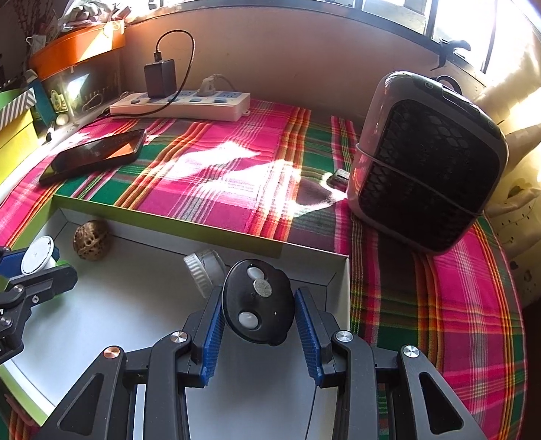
Question: Along the viewing direction, how far away is the walnut?
Answer: 4.8 inches

Question: closer to camera: the spot at (420, 176) or the spot at (353, 99)?
Answer: The spot at (420, 176)

Question: Find a dark heater and give the pixel.
Answer: (427, 165)

Question: What distance separates the spot at (355, 177) from the black oval key fob seen at (258, 306)?
Answer: 4.9 inches

